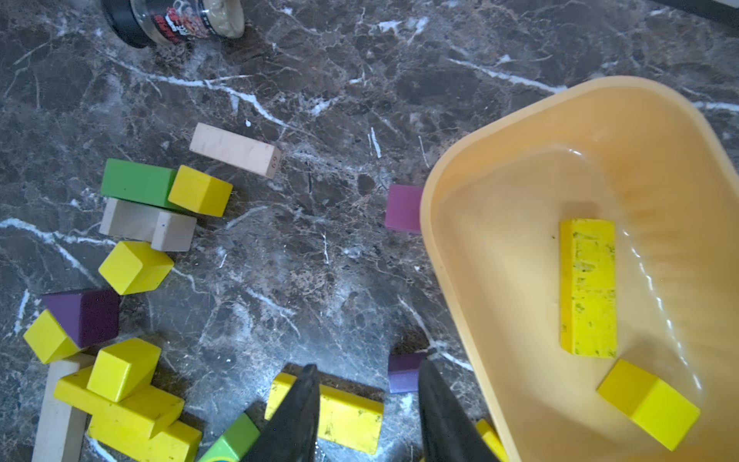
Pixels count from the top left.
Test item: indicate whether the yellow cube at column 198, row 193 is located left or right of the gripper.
left
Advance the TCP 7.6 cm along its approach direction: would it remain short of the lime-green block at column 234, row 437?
no
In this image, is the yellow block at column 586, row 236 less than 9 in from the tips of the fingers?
yes
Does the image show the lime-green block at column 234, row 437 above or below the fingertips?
below
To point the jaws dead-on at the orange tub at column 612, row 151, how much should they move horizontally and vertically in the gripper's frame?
right: 17.3 cm, up: 5.1 cm
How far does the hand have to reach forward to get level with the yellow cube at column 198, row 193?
13.2 cm
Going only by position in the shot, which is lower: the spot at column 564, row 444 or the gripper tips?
the spot at column 564, row 444
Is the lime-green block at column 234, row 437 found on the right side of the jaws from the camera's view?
no
